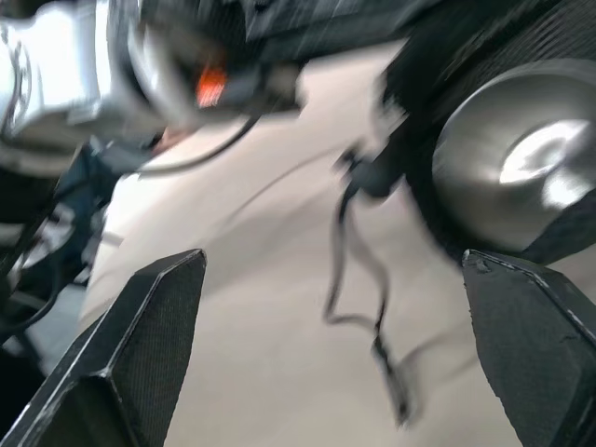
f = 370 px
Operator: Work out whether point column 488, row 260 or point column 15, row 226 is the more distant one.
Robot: point column 15, row 226
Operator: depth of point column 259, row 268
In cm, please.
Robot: 24.5
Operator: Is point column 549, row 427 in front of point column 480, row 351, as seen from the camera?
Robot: Yes
